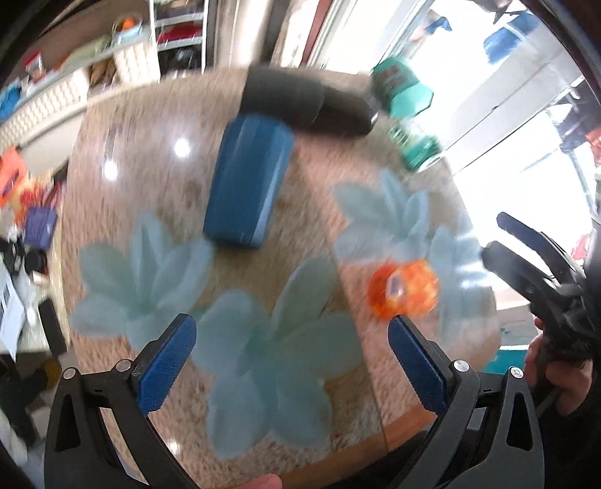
> So which is further, the spot at pixel 366,388 or the spot at pixel 393,160? Reply in plain English.
Out of the spot at pixel 366,388 and the spot at pixel 393,160, the one further from the camera is the spot at pixel 393,160.
> Find the real distance, not the image one, between the orange cup at 404,288 and the spot at pixel 256,125. Reply in plain English.
The vector from the orange cup at 404,288 to the spot at pixel 256,125 has a length of 20.8 cm.
> Relative to the camera, is the orange cup at 404,288 nearer than the spot at pixel 400,110?
Yes
> Estimate how far from the lens the spot at pixel 256,125 is. Reply in plain English.
From where the picture was taken, the spot at pixel 256,125 is about 18.8 cm away.
